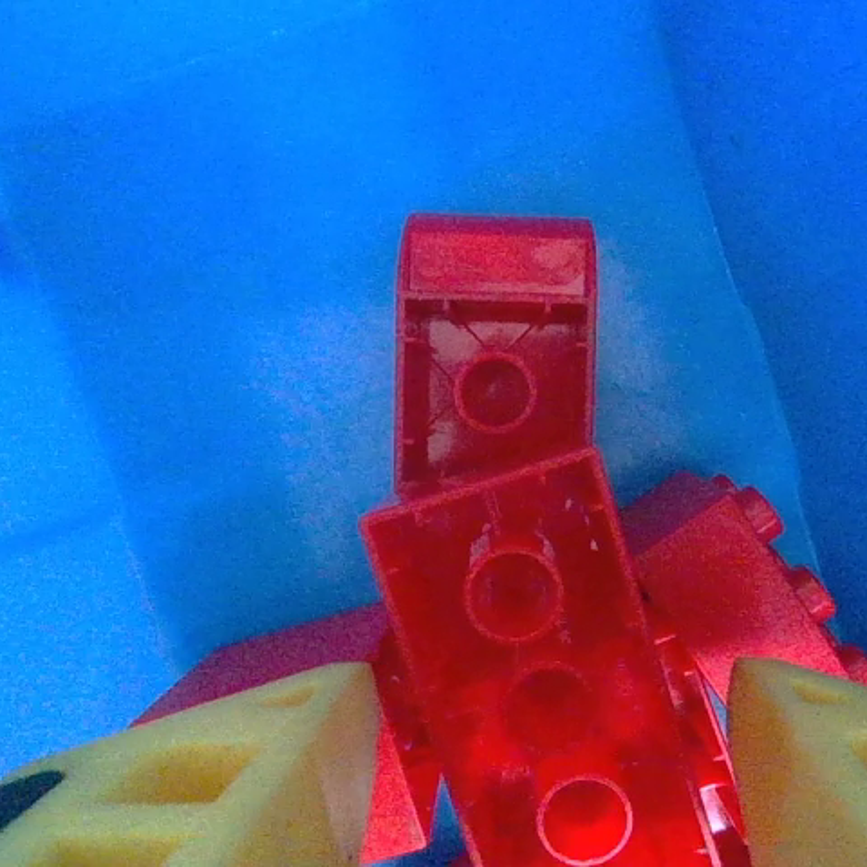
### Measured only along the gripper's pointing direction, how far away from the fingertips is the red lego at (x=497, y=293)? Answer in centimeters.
4.0 cm

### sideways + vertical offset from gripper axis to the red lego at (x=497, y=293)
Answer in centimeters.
0.8 cm to the left; 4.4 cm up

